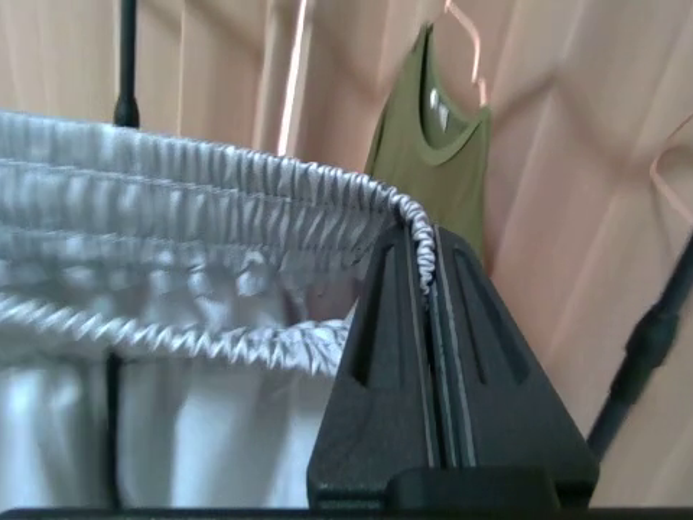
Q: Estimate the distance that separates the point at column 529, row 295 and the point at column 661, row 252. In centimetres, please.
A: 16.9 cm.
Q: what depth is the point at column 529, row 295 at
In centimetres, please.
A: 61.7 cm.
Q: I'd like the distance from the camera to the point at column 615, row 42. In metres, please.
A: 0.488 m.
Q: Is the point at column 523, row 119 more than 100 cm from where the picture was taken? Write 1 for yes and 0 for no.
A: 0
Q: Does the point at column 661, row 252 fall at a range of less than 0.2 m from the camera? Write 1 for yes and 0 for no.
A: 0
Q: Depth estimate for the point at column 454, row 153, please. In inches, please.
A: 11.9 in.
